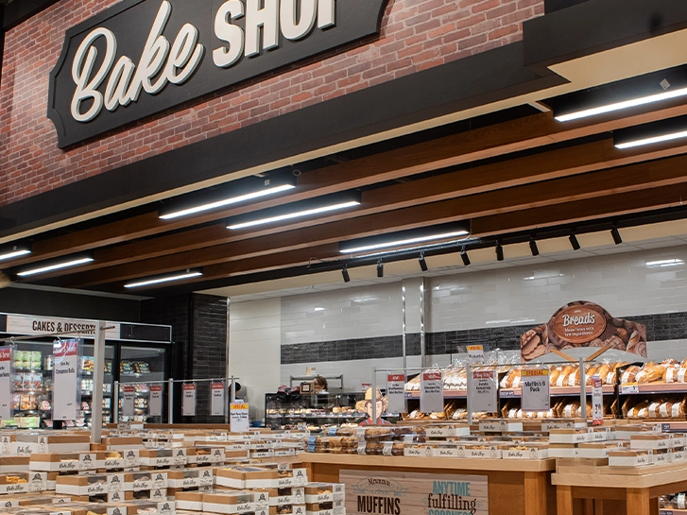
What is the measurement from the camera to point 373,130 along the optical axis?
19.6 ft

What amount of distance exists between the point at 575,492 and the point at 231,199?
446cm

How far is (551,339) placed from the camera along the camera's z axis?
32.6ft

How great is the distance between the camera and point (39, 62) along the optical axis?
9905 mm

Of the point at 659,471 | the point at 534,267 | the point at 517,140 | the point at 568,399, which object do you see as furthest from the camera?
the point at 534,267

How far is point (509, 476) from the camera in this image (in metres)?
4.46

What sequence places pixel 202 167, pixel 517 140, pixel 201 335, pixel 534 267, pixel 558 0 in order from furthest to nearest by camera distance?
pixel 201 335 > pixel 534 267 > pixel 202 167 > pixel 517 140 > pixel 558 0

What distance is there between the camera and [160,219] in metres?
8.78

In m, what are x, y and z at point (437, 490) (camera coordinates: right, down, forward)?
(0.53, 1.32, 4.79)

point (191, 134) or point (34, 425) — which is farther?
point (34, 425)

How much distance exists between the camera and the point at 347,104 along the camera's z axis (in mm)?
6167

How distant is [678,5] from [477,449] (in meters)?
2.58

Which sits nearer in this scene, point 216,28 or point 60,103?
point 216,28

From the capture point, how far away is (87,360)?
42.1ft

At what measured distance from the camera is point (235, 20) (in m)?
7.59

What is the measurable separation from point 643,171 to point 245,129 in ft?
10.9

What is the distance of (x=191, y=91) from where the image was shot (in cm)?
790

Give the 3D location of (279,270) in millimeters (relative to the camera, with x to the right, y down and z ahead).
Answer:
(-908, 187, 12172)

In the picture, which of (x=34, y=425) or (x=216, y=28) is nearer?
(x=216, y=28)

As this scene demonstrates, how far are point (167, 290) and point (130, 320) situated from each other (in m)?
1.12

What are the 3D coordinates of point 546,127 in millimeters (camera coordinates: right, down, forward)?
(1415, -909, 5813)

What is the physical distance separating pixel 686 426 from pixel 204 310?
7.98 metres

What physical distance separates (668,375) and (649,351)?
1.93 metres
